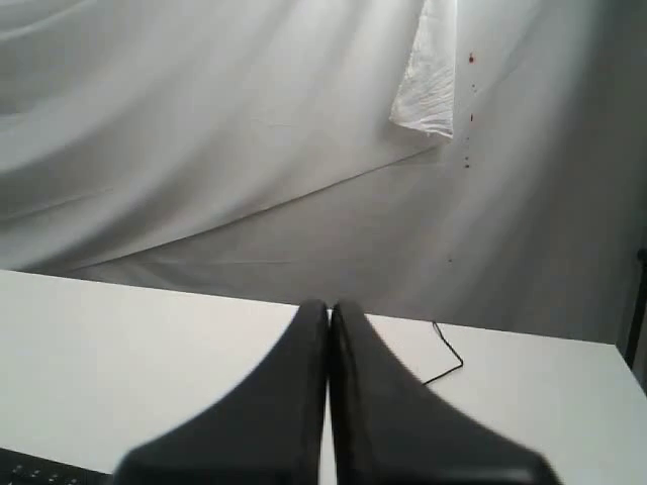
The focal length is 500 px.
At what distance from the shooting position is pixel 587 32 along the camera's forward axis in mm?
1031

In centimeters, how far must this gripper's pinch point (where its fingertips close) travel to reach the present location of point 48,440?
50.8

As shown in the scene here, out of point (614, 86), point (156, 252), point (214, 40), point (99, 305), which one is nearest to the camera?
point (99, 305)

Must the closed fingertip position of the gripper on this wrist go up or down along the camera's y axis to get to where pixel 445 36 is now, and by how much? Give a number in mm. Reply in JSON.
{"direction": "up", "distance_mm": 426}

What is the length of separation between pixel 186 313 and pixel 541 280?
0.866 m

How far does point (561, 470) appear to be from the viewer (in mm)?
482

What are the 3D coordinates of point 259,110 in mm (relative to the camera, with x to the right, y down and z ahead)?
(-155, -270, 1207)

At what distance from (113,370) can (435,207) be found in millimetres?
831

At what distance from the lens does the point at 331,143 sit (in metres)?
1.206

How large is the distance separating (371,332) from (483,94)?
3.648 ft

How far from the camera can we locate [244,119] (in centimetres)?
122.2

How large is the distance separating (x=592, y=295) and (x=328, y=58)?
0.837m

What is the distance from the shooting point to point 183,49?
46.43 inches

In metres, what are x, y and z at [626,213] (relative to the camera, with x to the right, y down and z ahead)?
(0.680, -0.018, 1.129)

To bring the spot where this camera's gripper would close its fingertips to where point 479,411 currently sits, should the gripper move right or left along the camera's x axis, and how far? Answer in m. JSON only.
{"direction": "right", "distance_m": 0.173}

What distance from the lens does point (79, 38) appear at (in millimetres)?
1224

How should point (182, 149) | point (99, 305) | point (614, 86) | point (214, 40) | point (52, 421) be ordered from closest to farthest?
point (52, 421)
point (99, 305)
point (614, 86)
point (214, 40)
point (182, 149)

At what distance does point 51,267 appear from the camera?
148.3 cm

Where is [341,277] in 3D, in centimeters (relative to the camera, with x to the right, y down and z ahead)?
(4.8, 14.9, 133.1)

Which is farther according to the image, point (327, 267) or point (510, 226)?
point (327, 267)

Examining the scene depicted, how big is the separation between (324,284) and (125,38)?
0.783 m

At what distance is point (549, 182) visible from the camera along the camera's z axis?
1143 mm

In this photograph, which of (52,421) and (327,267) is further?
(327,267)

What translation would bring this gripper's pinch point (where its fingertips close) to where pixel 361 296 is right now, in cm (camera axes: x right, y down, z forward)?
(10.1, 16.7, 121.6)

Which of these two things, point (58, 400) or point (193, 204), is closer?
point (58, 400)

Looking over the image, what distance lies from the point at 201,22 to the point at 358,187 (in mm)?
527

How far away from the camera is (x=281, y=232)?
132.5 centimetres
